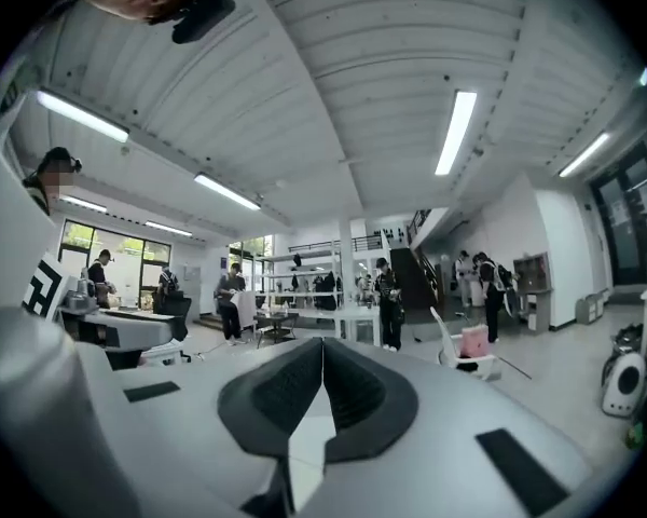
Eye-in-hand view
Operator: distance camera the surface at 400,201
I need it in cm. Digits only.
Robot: 317
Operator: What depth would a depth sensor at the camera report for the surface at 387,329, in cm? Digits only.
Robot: 255
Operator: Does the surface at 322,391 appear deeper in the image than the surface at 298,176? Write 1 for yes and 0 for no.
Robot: 0
